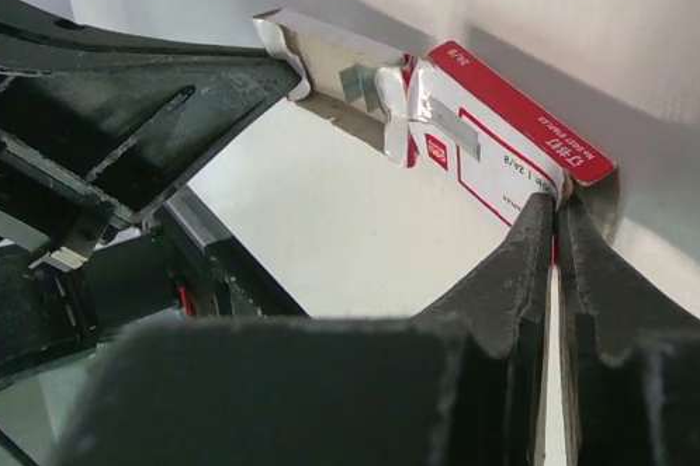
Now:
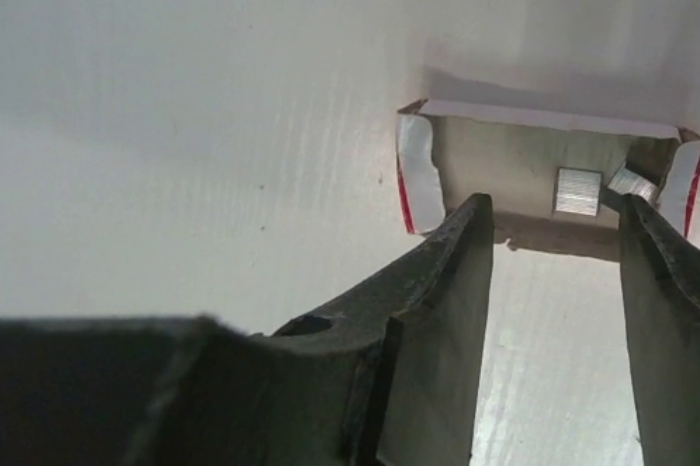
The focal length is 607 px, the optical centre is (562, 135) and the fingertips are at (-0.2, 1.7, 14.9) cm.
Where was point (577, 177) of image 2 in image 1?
[351, 80]
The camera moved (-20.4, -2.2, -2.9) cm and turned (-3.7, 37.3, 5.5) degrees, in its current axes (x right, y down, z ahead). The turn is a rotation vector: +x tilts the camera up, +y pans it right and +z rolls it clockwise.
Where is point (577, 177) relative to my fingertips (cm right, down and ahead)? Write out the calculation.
Same point in image 1: (351, 80)
Lens distortion: small
Without the rotation = (351, 80) rotated by (3.7, -37.3, -5.5) degrees = (-374, 49)
Disparity in x = -374 - 577 = -951 px
Pixels from centre = -374 - 562 = -936 px
Depth = (focal length * move right - pixels from centre * move ahead) / disparity = (607 * (-20.4) - (-936) * (-2.9)) / (-951) = (-12382.8 - 2714.4) / (-951) = -15097.2 / (-951) = 15.9 cm
Right of the camera = (x - centre x) * depth / focal length = (577 - 562) * 15.9 / 607 = 0.4 cm
Down from the camera = (y - centre y) * depth / focal length = (177 - 135) * 15.9 / 607 = 1.1 cm
Offset = (right, down, depth) - fingertips = (0.4, 1.1, 15.9) - (-0.2, 1.7, 14.9) = (0.6, -0.6, 1.0) cm
Would the fingertips close on that exact spot? maybe
